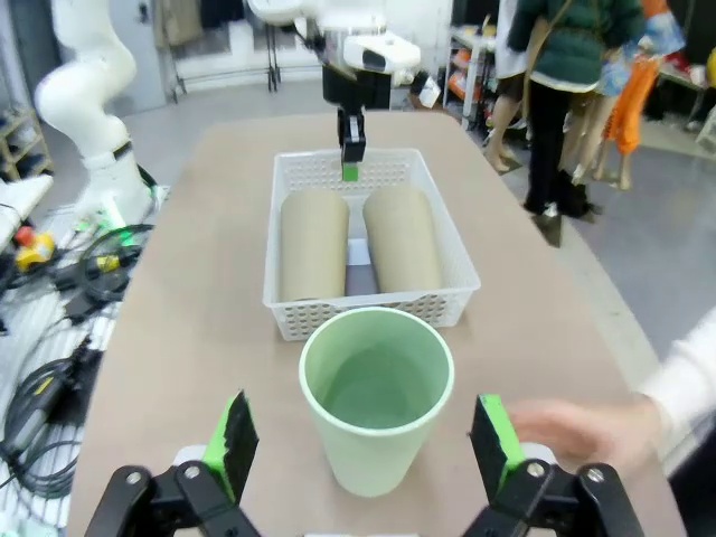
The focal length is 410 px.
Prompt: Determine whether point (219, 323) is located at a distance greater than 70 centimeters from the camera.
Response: Nope

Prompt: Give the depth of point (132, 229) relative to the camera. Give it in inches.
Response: 30.3 inches

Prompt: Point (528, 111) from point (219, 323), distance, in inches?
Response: 70.2 inches

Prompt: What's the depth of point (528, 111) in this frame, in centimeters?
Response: 168.6 centimeters

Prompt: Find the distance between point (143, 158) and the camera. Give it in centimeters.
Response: 256.5 centimeters

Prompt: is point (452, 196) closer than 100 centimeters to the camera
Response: Yep

